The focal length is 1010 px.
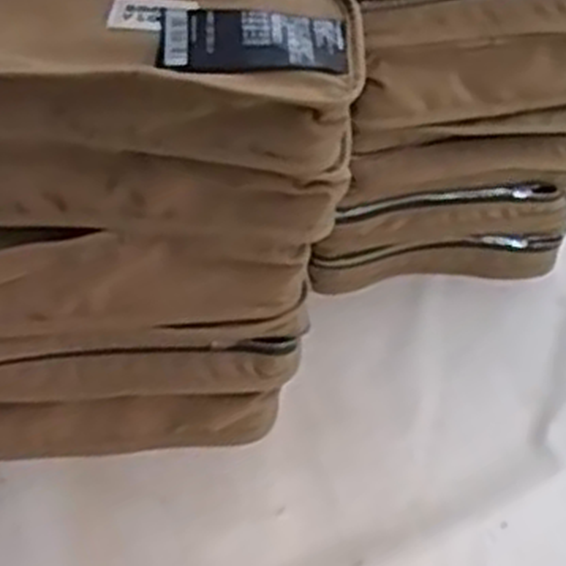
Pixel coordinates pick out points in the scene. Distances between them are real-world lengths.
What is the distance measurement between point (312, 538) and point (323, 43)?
0.26 metres

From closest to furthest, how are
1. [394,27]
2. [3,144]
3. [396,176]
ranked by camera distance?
1. [3,144]
2. [394,27]
3. [396,176]

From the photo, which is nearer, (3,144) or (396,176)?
(3,144)

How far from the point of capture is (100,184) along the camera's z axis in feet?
1.55

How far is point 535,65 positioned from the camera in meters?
0.57

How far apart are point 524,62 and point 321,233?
17.0 centimetres

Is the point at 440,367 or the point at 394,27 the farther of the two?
the point at 440,367

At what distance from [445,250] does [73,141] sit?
12.37 inches

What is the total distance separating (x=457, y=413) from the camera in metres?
0.61

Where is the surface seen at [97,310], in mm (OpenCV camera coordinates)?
(-92, 13, 509)

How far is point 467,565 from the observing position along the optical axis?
0.54 metres

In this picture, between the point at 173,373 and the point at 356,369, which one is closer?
the point at 173,373

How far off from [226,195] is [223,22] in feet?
0.27

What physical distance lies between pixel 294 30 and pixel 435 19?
12.1cm

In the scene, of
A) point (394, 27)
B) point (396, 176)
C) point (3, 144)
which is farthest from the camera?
point (396, 176)

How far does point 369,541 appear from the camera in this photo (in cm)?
54.5

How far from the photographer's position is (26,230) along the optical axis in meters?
0.48

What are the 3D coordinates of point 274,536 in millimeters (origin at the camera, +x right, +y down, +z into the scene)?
(-4, 131, 543)

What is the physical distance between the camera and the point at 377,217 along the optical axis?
25.06 inches

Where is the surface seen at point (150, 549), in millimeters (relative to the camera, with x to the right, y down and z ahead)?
(-67, 134, 532)

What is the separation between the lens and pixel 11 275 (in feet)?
1.60

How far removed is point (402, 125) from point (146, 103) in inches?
7.38

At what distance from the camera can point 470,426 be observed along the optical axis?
0.60m
